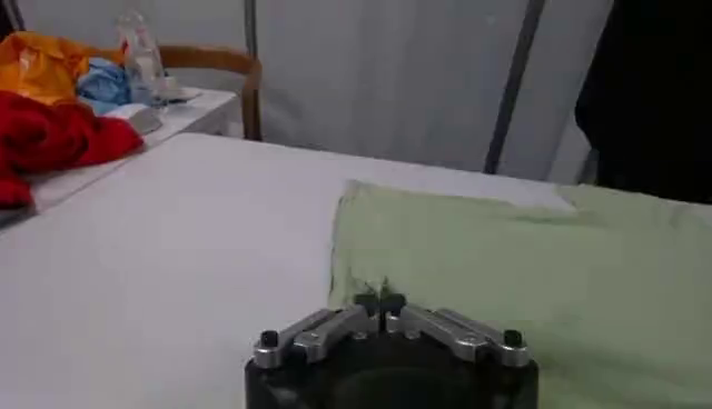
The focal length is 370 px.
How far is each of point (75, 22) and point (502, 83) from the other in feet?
7.00

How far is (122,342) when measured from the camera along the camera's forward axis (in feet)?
0.93

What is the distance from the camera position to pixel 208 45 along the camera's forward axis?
5.901ft

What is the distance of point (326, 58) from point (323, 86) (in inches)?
5.18

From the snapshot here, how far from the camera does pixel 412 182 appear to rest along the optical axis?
568mm

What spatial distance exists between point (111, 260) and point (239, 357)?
0.603ft

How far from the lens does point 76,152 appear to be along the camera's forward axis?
510 mm

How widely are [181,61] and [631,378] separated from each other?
1779 mm

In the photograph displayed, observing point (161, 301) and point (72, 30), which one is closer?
point (161, 301)

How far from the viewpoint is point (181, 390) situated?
25.6 centimetres

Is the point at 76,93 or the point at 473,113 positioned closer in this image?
the point at 76,93

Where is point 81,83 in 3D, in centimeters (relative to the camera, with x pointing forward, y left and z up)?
(65.1, 49.2, 22.4)

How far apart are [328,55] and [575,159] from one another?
3.983ft

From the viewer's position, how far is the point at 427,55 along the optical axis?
168.4cm

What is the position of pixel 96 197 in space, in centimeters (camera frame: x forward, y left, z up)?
(45.8, 32.8, 1.5)

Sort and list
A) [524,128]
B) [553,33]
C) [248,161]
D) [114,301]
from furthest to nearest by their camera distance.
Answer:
[524,128], [553,33], [248,161], [114,301]

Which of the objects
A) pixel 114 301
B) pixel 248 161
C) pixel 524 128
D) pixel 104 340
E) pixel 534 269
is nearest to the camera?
pixel 104 340

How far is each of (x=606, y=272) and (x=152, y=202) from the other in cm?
54.7

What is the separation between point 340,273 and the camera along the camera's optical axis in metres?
0.38

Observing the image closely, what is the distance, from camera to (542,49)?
1611 mm

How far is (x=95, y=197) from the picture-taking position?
458 millimetres

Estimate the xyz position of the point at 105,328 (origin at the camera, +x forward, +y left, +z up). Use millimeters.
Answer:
(294, 204, -96)

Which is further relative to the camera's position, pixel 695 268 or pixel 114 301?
pixel 695 268
